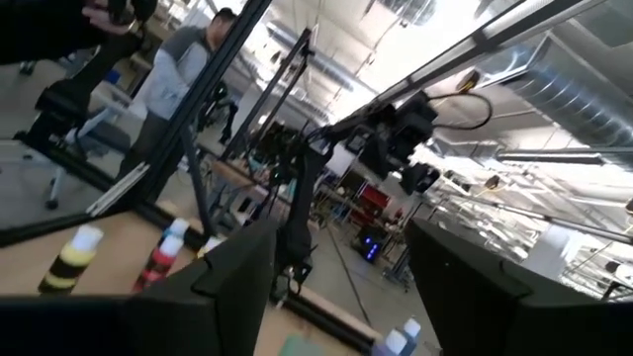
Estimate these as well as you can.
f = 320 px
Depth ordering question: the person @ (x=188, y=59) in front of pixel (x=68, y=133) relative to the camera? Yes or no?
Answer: No.
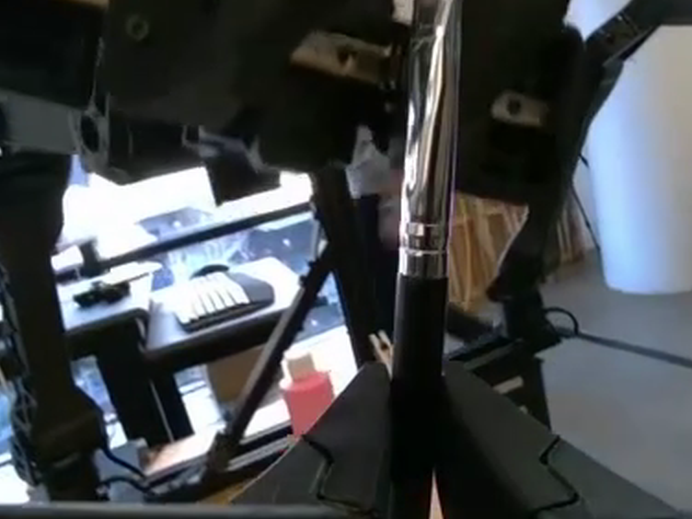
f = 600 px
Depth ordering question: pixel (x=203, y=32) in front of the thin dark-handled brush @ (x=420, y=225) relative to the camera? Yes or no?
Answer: No.
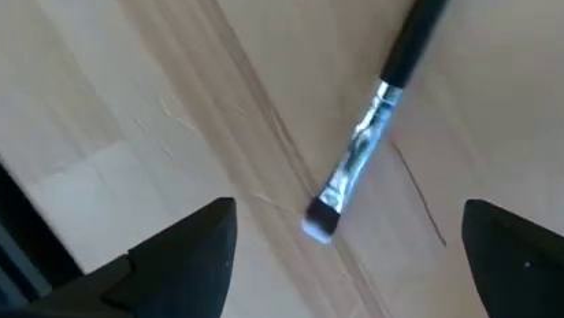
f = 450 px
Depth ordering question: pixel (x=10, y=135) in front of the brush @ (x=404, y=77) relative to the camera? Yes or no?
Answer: No.
